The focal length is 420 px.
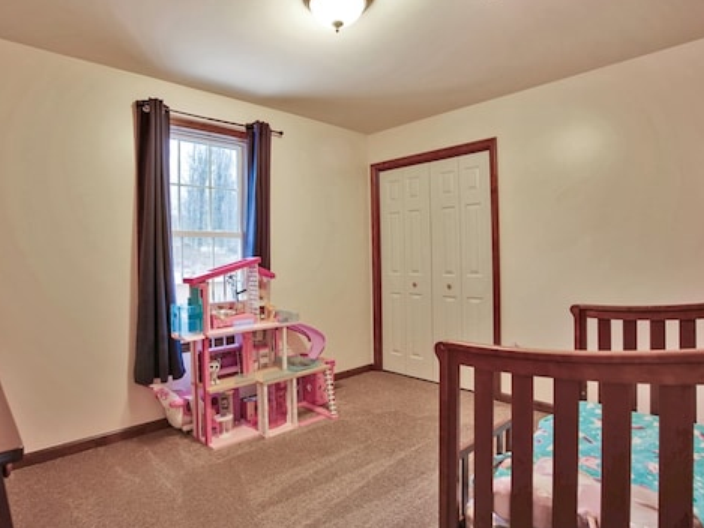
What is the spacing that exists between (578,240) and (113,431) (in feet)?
11.1

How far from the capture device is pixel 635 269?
9.24 feet

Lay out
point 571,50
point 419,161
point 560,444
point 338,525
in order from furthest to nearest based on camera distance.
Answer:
1. point 419,161
2. point 571,50
3. point 338,525
4. point 560,444

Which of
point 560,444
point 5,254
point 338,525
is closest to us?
point 560,444

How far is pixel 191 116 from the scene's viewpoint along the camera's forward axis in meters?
2.89

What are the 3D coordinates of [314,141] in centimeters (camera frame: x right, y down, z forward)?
(-35, -111, 376)

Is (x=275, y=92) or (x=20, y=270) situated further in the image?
(x=275, y=92)

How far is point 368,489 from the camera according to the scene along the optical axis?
2.06 metres

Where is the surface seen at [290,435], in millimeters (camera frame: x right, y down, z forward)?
(-408, 1120, 2684)

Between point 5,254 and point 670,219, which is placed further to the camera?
point 670,219

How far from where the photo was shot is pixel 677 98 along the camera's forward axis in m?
2.65

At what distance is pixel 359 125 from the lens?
396 cm

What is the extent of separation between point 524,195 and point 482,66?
1019 millimetres

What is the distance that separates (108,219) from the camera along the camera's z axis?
2.54 m

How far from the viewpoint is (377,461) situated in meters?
2.35

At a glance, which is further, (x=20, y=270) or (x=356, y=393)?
(x=356, y=393)

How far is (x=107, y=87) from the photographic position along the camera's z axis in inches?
99.4

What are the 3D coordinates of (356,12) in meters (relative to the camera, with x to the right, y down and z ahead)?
(0.01, -1.16, 1.94)

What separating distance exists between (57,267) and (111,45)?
4.33 ft

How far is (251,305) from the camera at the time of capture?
9.47 feet

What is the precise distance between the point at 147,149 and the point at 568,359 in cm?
259

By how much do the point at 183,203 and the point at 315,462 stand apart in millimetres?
1963

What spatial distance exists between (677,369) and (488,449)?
47 centimetres
